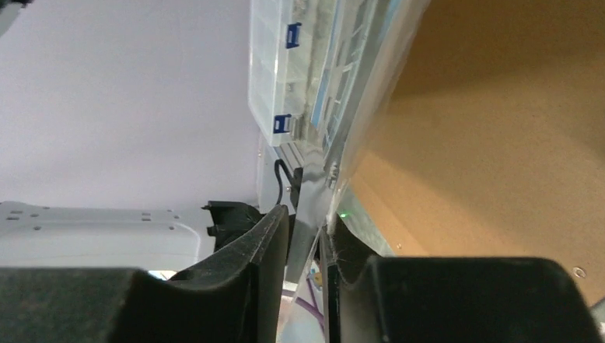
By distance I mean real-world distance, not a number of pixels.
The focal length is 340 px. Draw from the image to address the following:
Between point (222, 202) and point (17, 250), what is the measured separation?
7.44 inches

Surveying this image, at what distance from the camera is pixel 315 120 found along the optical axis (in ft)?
1.44

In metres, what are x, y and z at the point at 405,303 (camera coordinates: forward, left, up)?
(0.031, -0.010, -0.012)

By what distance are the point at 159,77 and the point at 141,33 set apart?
0.07 meters

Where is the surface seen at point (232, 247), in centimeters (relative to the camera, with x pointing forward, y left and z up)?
(9.6, 2.0, -2.1)

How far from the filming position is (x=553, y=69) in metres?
0.15

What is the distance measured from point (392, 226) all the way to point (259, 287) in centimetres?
24.7

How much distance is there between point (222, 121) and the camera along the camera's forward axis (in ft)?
2.07

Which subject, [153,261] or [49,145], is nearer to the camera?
[153,261]

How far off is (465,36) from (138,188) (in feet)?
2.08

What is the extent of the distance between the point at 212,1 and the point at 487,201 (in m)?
0.46

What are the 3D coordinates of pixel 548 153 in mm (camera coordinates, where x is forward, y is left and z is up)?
(163, -124, 9)

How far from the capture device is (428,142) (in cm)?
24.3

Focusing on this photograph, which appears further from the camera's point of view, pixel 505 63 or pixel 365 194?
pixel 365 194

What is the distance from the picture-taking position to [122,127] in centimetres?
57.1

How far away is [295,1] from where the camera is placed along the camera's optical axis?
0.37 meters

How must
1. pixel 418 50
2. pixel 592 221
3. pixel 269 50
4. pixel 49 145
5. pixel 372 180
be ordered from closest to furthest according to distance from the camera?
1. pixel 592 221
2. pixel 418 50
3. pixel 372 180
4. pixel 269 50
5. pixel 49 145

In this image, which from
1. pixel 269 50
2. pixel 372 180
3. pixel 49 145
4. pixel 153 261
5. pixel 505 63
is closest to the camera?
pixel 505 63

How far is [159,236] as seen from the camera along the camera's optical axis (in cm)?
34.7

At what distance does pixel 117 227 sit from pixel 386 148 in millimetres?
265

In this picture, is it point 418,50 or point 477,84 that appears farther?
point 418,50

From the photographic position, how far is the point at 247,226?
37.7 centimetres

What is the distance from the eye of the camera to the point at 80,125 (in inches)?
21.37
